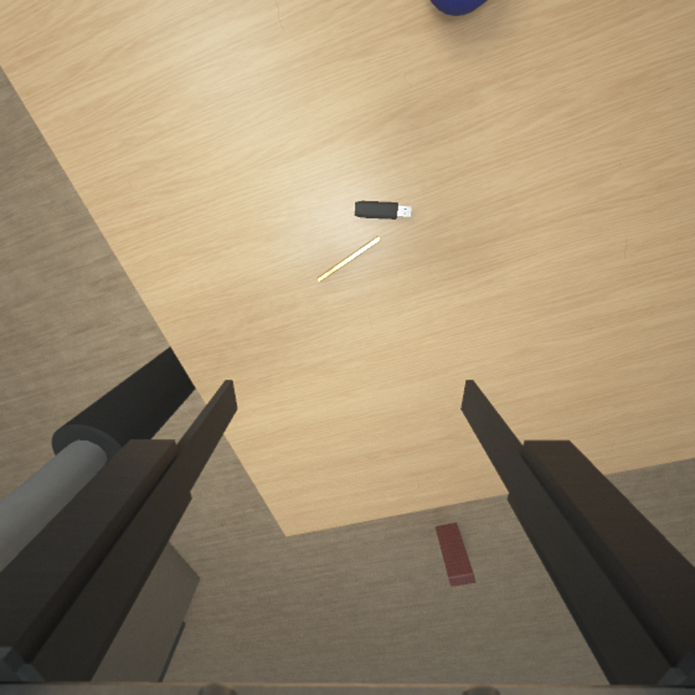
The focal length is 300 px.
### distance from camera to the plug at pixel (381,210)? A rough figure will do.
about 0.26 metres

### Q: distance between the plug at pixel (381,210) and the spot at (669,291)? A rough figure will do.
about 0.30 metres

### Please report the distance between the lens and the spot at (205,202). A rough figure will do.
about 0.27 metres

